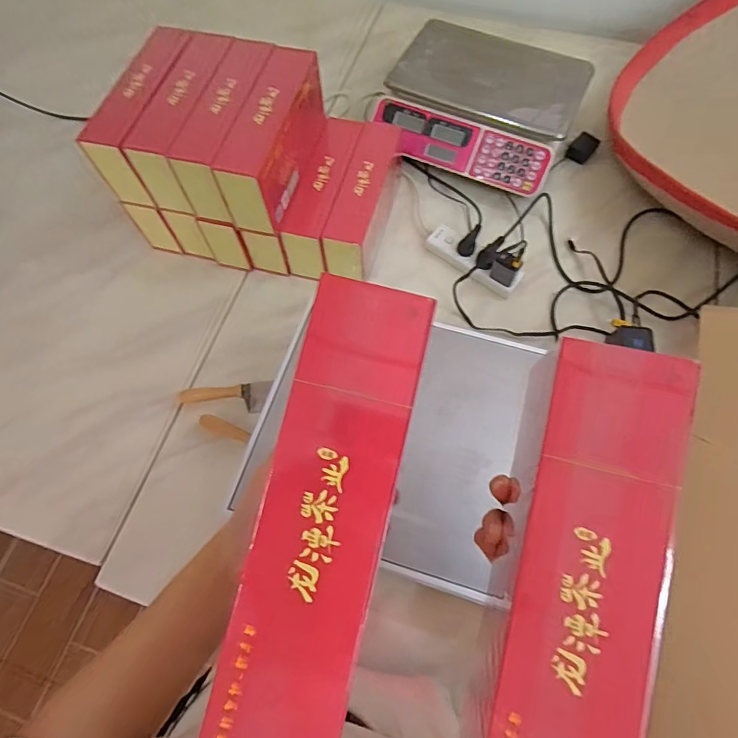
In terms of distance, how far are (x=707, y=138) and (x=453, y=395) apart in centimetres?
105.2

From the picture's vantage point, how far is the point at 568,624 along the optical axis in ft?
0.731

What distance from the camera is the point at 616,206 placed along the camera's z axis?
85.5 cm

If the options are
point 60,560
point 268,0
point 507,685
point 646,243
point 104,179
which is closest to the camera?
point 507,685

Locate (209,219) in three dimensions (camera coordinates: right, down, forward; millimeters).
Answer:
(-255, -240, 736)

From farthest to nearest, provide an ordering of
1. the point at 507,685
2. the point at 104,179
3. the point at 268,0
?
the point at 268,0 > the point at 104,179 > the point at 507,685

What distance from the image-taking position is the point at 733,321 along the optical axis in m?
0.517

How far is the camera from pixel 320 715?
22.7 centimetres

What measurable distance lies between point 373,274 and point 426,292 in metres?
0.102

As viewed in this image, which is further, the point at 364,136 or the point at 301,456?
the point at 364,136

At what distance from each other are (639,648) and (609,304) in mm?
647

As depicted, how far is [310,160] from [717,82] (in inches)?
37.90

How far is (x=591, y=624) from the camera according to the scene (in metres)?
0.221

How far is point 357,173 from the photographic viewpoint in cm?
75.9

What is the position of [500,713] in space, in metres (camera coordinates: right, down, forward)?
(0.064, 0.166, 0.224)

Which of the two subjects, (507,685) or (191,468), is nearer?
(507,685)

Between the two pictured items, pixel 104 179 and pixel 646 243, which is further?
pixel 646 243

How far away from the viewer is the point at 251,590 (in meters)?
0.238

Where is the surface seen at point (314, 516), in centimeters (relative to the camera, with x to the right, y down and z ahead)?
(-2.8, 7.7, 24.0)

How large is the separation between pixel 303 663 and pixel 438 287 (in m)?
0.664

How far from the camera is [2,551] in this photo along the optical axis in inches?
51.70

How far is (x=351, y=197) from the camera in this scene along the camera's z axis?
0.741m

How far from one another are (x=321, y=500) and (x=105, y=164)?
677mm
